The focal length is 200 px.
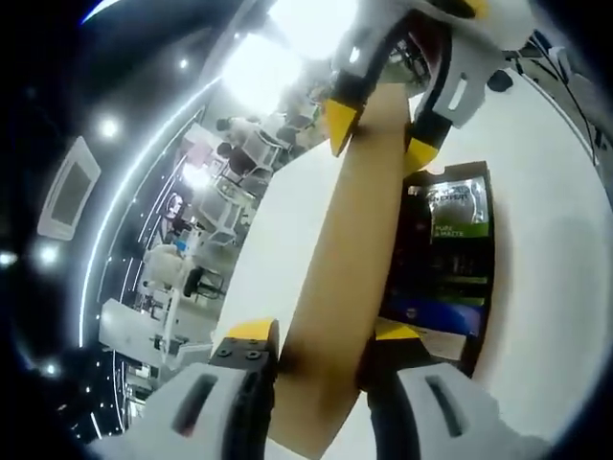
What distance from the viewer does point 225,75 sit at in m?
3.164

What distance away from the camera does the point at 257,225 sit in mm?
885

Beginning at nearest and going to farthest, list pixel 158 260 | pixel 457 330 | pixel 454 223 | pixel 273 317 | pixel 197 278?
pixel 457 330 → pixel 454 223 → pixel 273 317 → pixel 158 260 → pixel 197 278

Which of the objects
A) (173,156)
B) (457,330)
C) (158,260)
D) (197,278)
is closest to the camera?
(457,330)

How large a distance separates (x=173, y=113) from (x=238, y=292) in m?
4.381

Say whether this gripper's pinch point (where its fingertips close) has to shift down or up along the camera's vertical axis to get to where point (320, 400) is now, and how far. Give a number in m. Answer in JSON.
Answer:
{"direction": "down", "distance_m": 0.033}

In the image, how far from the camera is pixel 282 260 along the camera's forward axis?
59.0 cm

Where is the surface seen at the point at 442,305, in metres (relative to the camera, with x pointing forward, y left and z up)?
(0.184, -0.140, -0.080)

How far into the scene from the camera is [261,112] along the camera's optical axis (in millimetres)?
3929

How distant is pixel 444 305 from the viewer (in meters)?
0.182

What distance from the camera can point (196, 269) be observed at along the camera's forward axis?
6.547 ft

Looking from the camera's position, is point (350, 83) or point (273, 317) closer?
point (350, 83)

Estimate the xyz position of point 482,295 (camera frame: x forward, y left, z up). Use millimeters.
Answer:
(153, -174, -66)

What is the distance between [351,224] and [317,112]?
348.2cm

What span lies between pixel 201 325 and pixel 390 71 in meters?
3.906

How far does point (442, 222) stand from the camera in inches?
8.79

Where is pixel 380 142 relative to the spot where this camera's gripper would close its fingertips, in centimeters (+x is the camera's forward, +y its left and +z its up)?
(0.4, -4.8, 11.5)

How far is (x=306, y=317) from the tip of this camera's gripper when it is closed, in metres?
0.026

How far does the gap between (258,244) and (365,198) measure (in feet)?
2.338

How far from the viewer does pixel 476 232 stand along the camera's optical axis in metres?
0.185

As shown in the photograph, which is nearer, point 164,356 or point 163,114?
point 164,356

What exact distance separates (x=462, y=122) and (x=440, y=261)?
0.548ft

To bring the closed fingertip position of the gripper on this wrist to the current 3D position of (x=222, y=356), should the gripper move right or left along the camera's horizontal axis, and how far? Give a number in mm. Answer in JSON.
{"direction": "left", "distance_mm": 36}

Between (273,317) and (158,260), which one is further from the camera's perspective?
(158,260)

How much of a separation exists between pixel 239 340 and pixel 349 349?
0.169ft

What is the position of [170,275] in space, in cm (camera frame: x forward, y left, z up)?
(174.2, 158.0, -45.6)

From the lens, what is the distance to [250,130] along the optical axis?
97.52 inches
